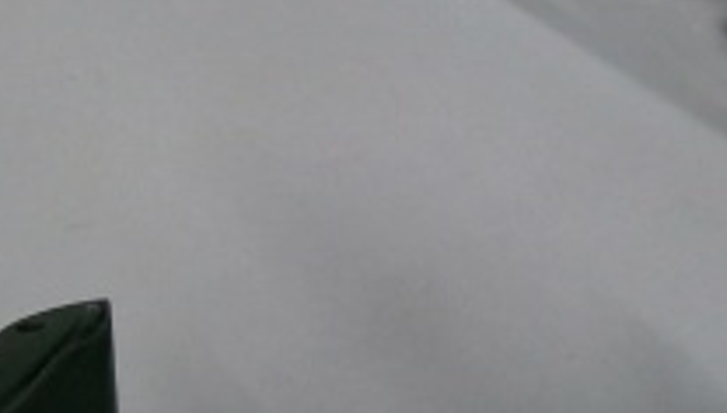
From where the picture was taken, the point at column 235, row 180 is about 164 mm away.
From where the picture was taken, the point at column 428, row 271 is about 149 mm away.
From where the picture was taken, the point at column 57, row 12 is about 203 mm away.
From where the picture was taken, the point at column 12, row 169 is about 165 mm away.
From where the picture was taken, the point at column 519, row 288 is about 147 mm away.
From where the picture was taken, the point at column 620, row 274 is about 149 mm away.
